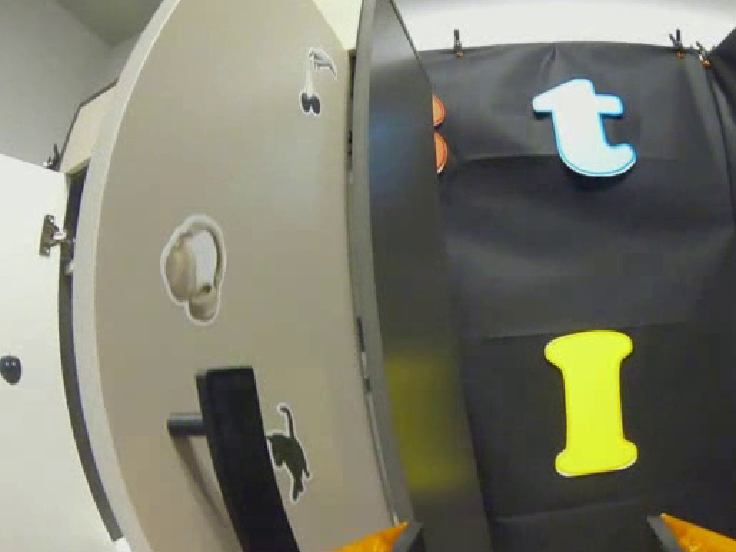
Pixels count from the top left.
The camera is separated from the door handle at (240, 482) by 5.5 in.
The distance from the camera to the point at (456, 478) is 18.9 in.
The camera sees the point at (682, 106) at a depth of 30.5 in.
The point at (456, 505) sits 17.8 in from the camera.
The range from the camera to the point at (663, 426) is 25.2 in.
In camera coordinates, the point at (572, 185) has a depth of 30.1 in.
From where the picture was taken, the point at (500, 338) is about 28.2 in away.
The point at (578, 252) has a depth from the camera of 28.8 in.
